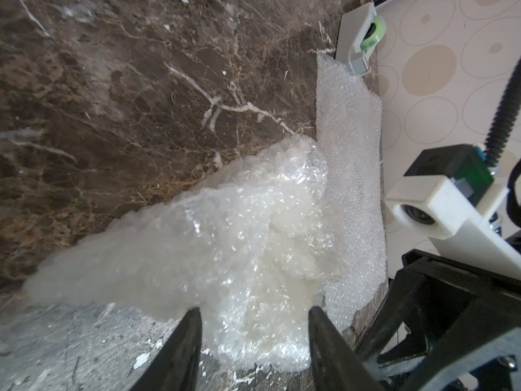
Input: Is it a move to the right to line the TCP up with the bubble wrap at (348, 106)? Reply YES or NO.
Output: YES
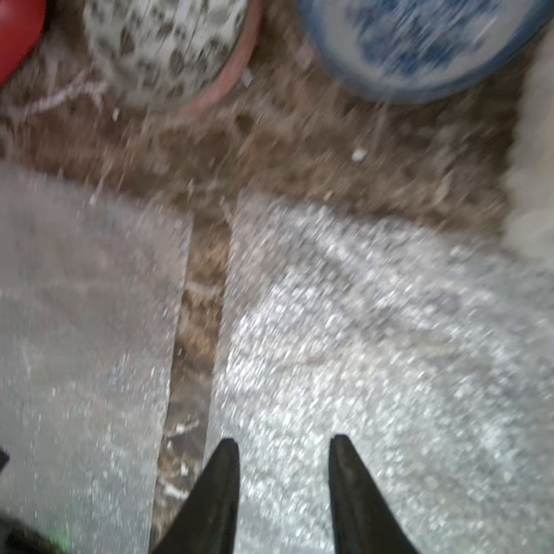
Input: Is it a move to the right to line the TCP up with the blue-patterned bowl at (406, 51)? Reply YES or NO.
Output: YES
